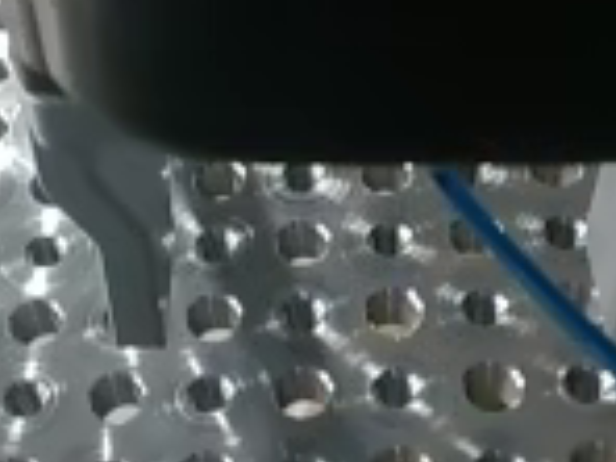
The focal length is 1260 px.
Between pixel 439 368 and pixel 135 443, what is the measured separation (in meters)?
0.047

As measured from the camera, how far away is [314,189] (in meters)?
0.213

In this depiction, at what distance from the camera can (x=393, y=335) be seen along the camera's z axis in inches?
7.67

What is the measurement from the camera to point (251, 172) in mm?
215

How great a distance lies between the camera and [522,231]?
205 millimetres

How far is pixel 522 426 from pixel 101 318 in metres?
0.068

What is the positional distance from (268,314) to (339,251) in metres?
0.016

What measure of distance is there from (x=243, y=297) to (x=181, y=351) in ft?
0.044

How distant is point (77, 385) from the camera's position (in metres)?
0.193

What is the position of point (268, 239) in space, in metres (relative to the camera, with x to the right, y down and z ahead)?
(-0.006, 0.001, 0.207)

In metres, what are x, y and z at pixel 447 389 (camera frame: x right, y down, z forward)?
(0.021, 0.024, 0.188)

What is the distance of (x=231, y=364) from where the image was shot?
0.634ft

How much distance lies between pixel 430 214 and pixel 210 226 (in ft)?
0.120

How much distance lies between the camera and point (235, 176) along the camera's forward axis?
21.6cm

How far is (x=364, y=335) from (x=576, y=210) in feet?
0.137

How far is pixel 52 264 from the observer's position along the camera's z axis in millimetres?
207

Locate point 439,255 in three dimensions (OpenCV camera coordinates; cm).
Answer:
(2.1, 0.4, 20.3)

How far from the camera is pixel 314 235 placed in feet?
0.682
